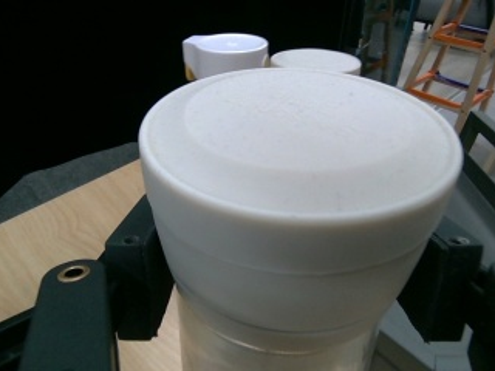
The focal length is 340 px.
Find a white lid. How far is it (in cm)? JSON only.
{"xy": [297, 142], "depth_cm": 6.0}
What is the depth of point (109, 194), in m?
0.55
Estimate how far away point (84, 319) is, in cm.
5.6
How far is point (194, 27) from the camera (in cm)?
128.1
